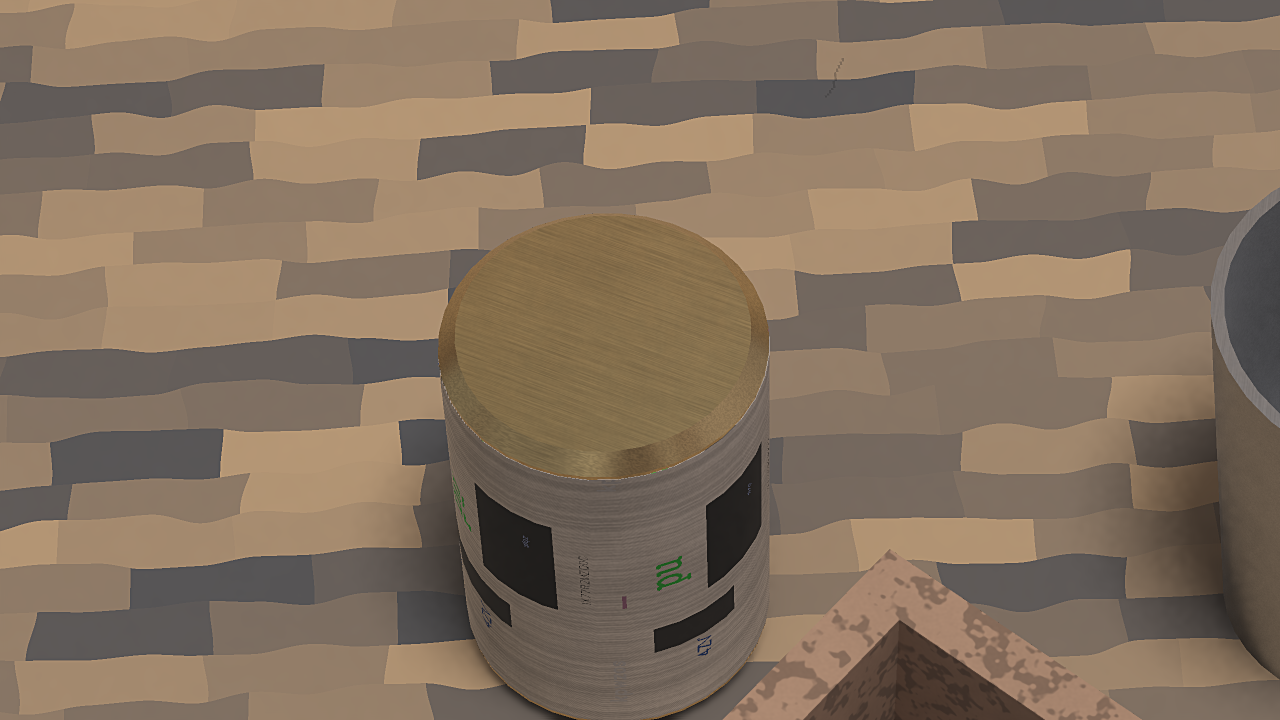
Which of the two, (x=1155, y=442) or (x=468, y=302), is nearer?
(x=468, y=302)

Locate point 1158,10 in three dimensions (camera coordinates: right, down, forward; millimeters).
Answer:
(143, -96, 1029)

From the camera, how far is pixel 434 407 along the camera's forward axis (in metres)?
0.955

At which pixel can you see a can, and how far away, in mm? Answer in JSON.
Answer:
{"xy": [610, 463], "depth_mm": 810}

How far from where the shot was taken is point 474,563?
870 millimetres

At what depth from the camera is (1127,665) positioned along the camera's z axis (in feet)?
2.960

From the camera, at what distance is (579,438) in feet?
2.663

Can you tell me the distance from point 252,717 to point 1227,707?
0.234 m

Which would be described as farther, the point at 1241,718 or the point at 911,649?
the point at 1241,718

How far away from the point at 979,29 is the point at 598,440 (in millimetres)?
262

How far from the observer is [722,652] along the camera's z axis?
2.903 ft

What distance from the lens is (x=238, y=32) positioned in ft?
3.392

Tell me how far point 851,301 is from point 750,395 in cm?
15.5

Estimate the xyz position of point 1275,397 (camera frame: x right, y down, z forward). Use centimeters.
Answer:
(15.2, 0.9, 89.3)

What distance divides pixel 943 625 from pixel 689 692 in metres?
0.244

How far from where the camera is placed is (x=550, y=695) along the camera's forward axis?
888mm

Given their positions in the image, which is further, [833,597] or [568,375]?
[833,597]

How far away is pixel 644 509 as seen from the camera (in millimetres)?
822
